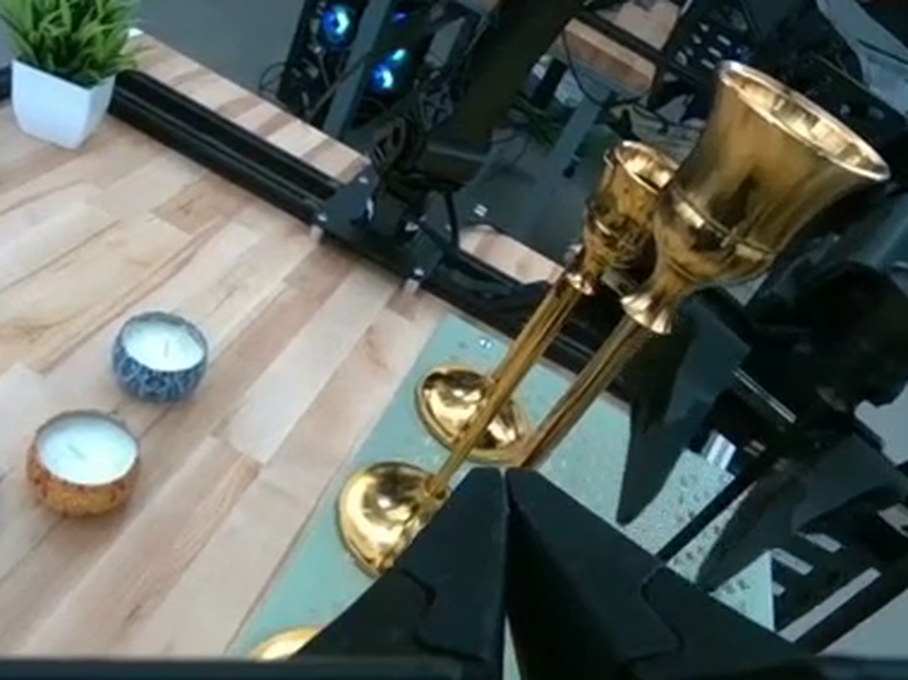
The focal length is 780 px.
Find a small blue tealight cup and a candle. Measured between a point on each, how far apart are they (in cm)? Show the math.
Small blue tealight cup: at (161, 345), depth ≈ 55.5 cm
Candle: at (82, 460), depth ≈ 46.9 cm
Difference across the image ≈ 7.5 cm
Depth difference = 55.5 − 46.9 = 8.6 cm
Distance = √(difference across the image² + depth difference²) = √(7.5² + 8.6²) = 11.4 cm
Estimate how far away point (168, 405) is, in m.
0.57
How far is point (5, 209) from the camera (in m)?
0.65
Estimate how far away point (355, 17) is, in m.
2.72
